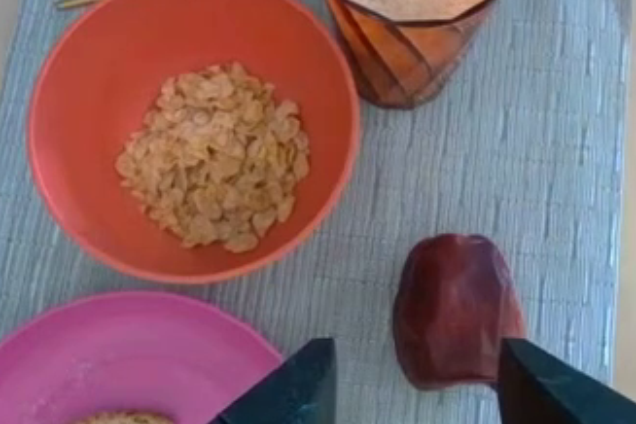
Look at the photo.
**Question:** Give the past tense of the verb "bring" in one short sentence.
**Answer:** The past tense of "bring" is "brought".

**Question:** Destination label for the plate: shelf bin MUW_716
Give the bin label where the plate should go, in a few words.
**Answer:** Shelf bin MUW_716

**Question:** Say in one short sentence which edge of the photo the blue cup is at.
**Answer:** The cup at the top edge is amber-brown, not blue.

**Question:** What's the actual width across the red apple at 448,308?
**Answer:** 2.5 inches

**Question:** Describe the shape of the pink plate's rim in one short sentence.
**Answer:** The visible part of the pink plate's rim is curved, as on a round plate.

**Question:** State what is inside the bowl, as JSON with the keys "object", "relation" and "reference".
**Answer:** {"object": "cereal flakes", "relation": "in", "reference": "bowl"}

